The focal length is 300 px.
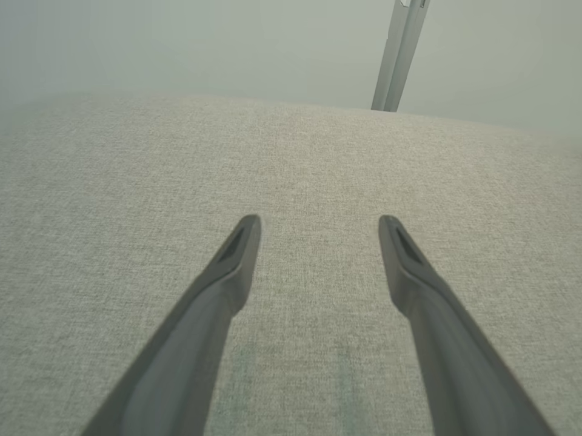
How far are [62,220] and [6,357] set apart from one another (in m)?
0.088

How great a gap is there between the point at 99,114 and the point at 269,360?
300mm

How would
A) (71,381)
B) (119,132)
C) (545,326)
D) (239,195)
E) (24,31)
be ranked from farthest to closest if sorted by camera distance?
(24,31) → (119,132) → (239,195) → (545,326) → (71,381)

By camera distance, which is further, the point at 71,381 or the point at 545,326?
the point at 545,326

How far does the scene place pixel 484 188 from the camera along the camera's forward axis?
0.808 ft

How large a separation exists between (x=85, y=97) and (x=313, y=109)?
255 mm

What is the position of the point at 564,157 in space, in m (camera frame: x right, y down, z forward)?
(0.307, -0.068, 0.304)

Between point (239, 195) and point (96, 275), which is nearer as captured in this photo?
point (96, 275)

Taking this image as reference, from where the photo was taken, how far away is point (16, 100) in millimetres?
673

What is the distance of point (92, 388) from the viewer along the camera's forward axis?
13.4 cm

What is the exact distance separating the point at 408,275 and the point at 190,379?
6.0cm

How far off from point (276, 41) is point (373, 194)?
0.510 meters

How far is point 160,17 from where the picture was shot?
0.565 metres

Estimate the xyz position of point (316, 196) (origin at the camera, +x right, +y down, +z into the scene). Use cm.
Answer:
(2.1, -1.6, 22.7)

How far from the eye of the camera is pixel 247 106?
33.9 cm

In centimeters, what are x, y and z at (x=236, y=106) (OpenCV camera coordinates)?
(-6.0, -12.6, 33.7)

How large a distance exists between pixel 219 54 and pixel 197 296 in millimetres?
658

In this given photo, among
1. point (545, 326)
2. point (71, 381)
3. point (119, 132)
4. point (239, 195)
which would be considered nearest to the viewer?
point (71, 381)

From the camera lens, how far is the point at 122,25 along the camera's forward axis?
0.571 metres

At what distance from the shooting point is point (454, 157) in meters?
0.283

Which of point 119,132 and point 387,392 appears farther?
point 119,132

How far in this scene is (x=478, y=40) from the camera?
1.846ft

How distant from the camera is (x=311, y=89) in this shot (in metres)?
0.672
